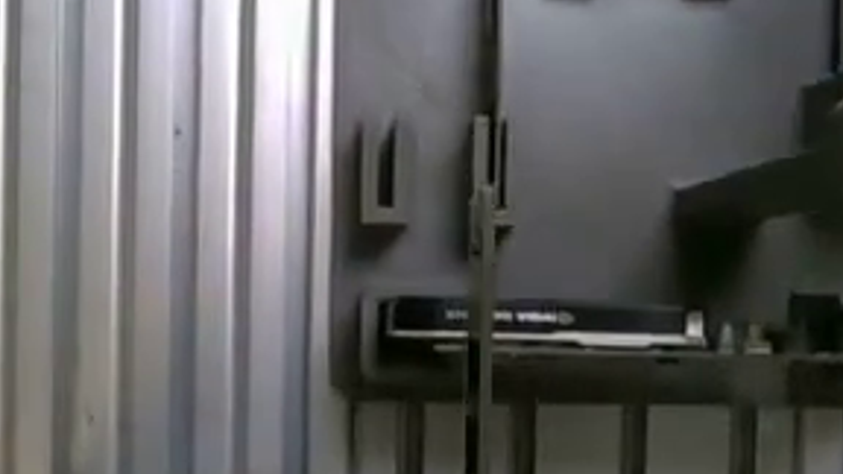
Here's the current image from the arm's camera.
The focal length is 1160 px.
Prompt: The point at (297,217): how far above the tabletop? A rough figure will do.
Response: Its height is 0 centimeters.

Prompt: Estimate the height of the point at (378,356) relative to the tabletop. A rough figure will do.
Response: Its height is 4 centimeters.

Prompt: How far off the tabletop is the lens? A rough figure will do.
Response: It's 40 centimeters up.

